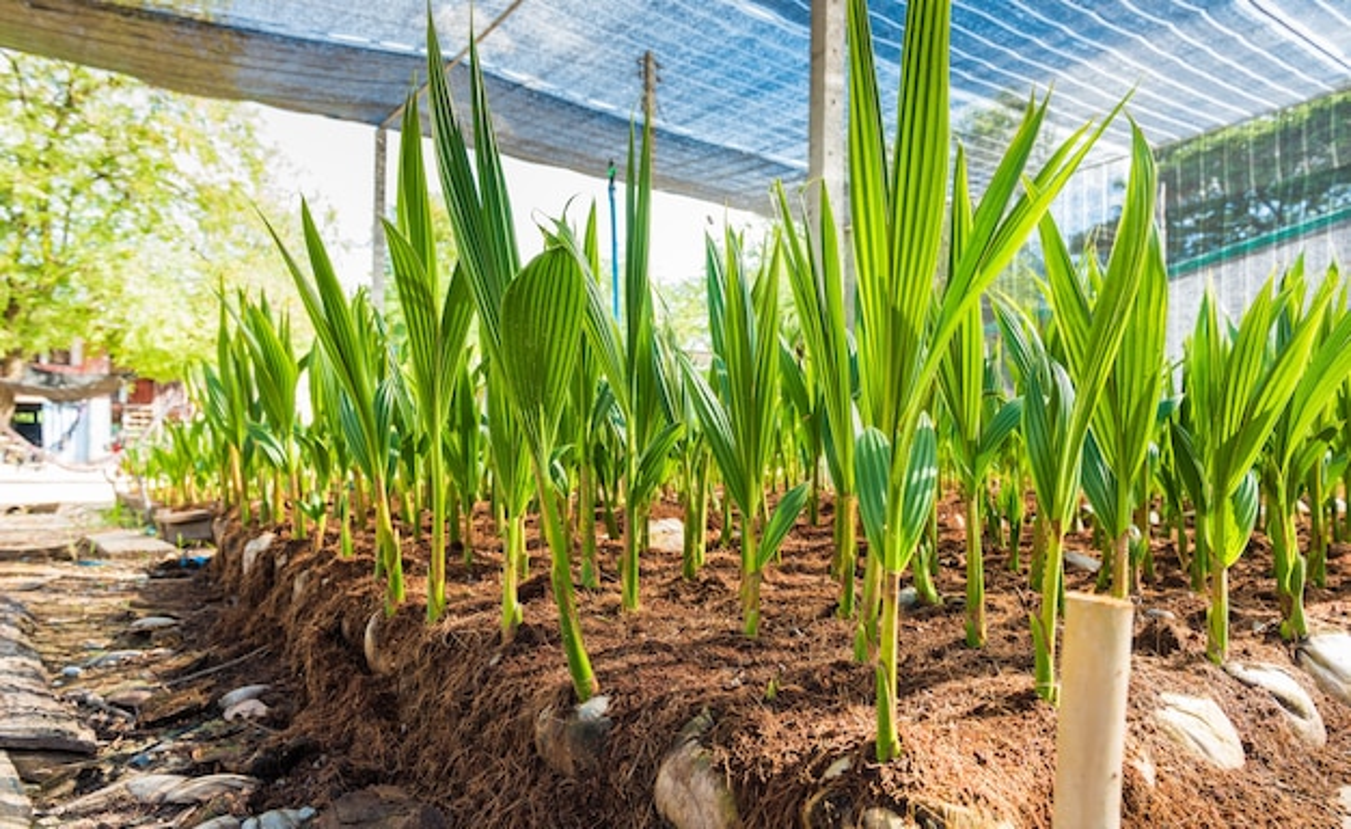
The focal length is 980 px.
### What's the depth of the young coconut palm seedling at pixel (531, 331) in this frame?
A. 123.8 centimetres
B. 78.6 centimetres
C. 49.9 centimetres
A.

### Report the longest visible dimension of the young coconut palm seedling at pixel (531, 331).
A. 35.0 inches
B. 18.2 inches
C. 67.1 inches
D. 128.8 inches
A.

